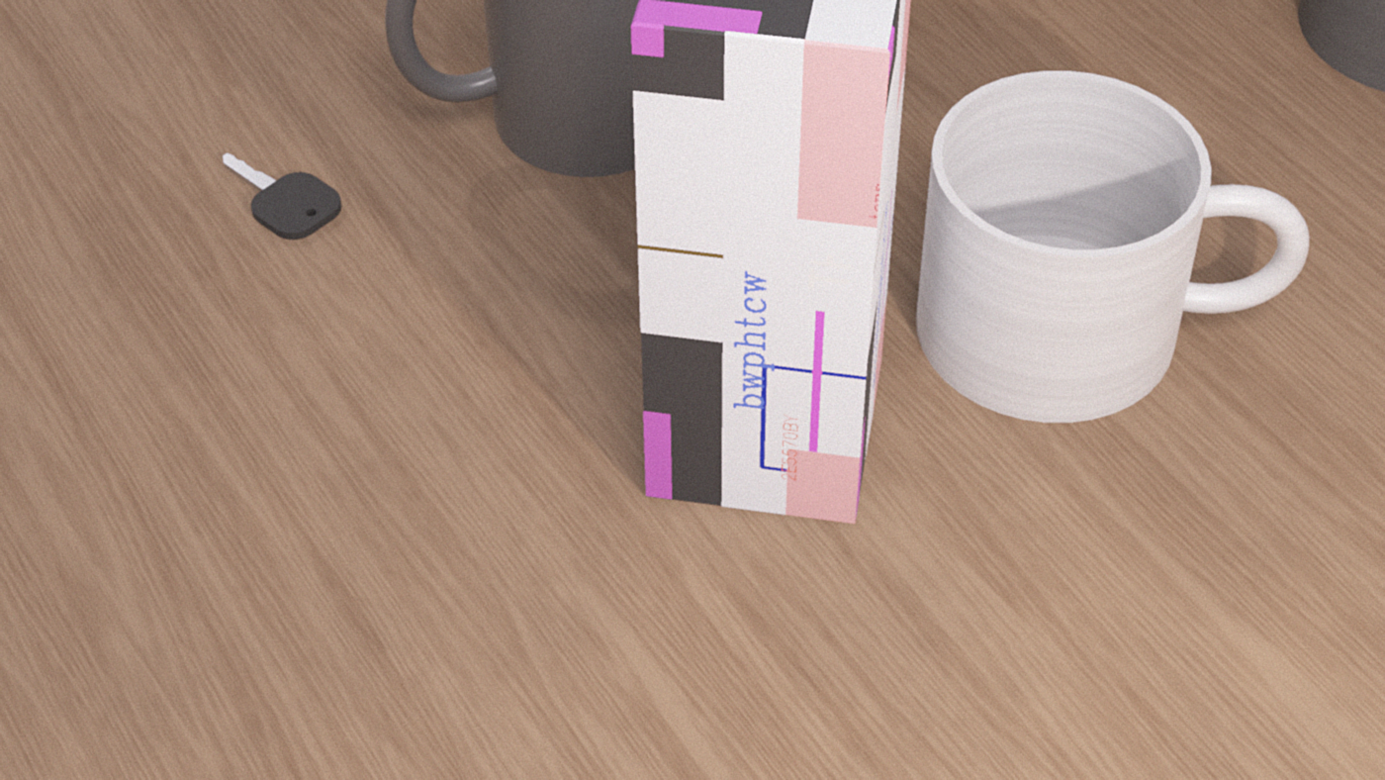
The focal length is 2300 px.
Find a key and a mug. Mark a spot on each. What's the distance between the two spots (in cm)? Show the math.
Key: pixel (289, 201), depth ≈ 82.7 cm
Mug: pixel (1074, 194), depth ≈ 79.6 cm
Gap in the image plane ≈ 27.8 cm
Depth gap = 82.7 - 79.6 = 3.1 cm
Total distance = √(gap in the image plane² + depth gap²) = √(27.8² + 3.1²) = 28.0 cm
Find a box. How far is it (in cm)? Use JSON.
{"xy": [764, 243], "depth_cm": 64.6}
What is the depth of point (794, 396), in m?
0.690
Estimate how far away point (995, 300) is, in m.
0.727
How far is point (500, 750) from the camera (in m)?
0.673
